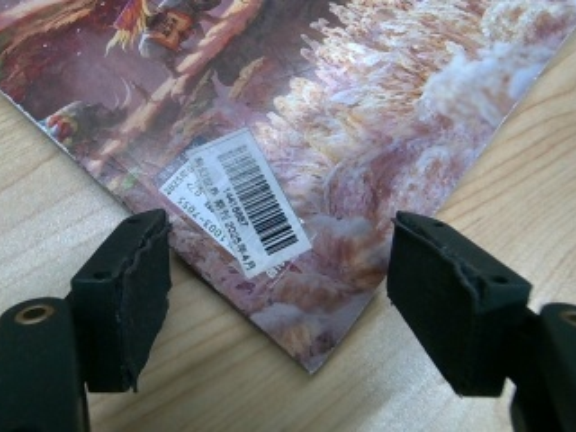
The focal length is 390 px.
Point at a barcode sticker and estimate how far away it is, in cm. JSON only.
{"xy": [258, 220], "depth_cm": 10.9}
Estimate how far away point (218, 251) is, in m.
0.11
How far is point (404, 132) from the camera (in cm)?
11.9
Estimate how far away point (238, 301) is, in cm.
10.4
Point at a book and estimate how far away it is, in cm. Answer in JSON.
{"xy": [285, 119], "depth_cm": 11.7}
